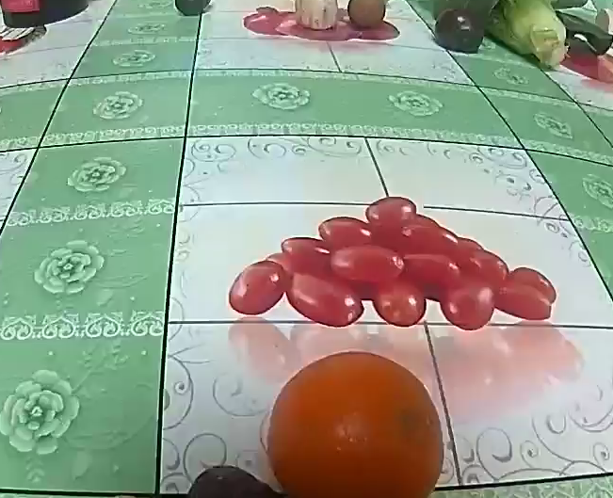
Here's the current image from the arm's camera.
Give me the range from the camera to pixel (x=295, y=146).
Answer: about 21.0 centimeters
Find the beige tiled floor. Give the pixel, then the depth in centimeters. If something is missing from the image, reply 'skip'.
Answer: skip
